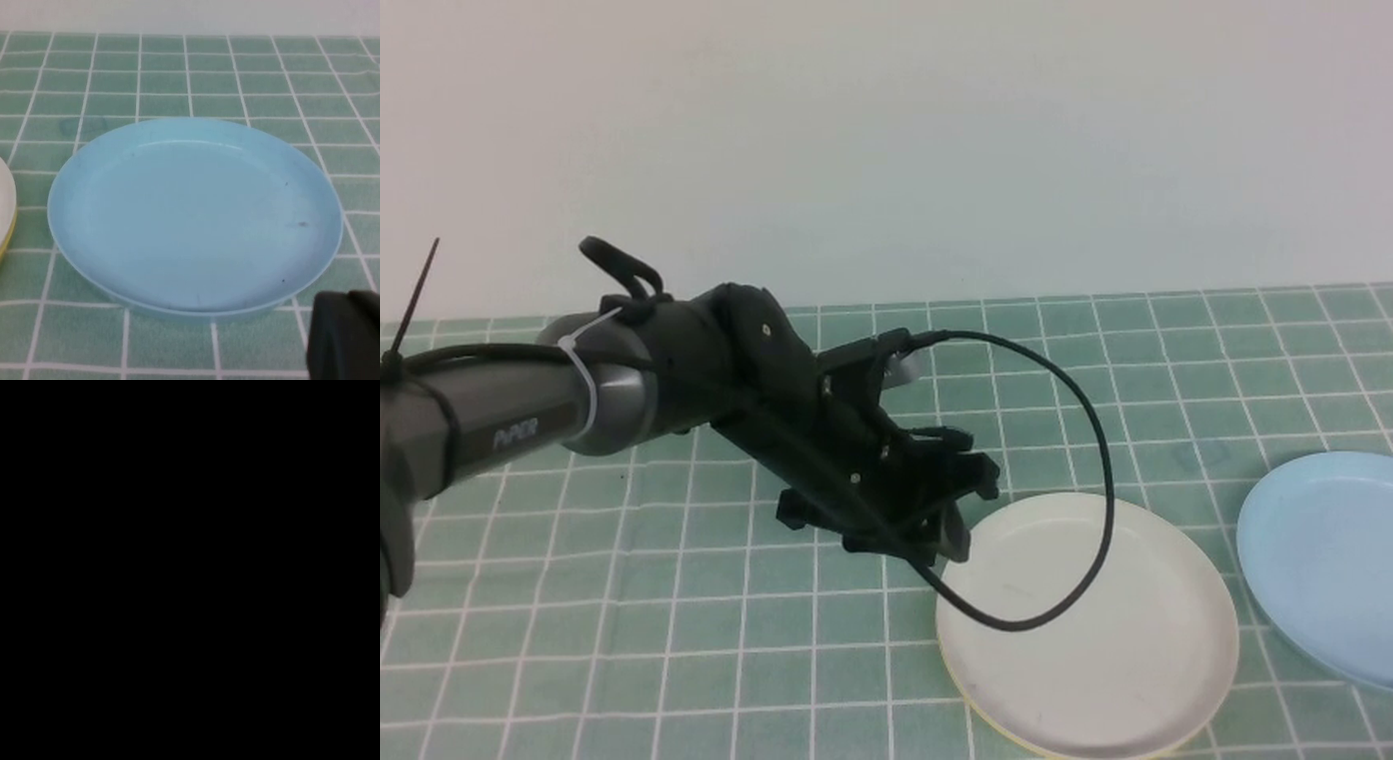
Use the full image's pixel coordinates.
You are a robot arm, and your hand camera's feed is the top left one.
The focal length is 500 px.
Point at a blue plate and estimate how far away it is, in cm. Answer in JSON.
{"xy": [194, 213], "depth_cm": 34.2}
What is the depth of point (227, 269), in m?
0.307
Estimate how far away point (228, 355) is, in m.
0.266
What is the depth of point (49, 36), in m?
0.529
